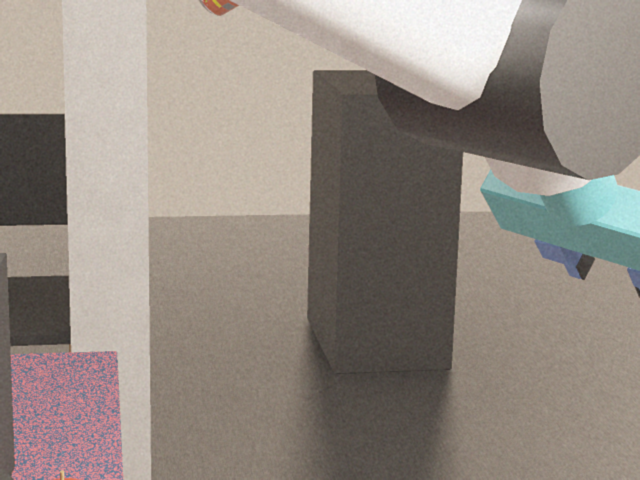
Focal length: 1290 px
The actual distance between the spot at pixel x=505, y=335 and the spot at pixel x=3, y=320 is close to 3.33 m.
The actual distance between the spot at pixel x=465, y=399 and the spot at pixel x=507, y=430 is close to 0.23 m.
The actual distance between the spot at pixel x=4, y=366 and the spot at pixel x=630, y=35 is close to 0.52 m.
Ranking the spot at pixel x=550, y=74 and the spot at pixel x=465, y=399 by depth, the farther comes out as the spot at pixel x=465, y=399.
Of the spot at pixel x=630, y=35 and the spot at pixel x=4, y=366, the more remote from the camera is the spot at pixel x=4, y=366.
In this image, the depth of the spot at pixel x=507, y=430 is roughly 3.41 m.
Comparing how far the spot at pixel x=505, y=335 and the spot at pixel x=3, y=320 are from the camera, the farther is the spot at pixel x=505, y=335.
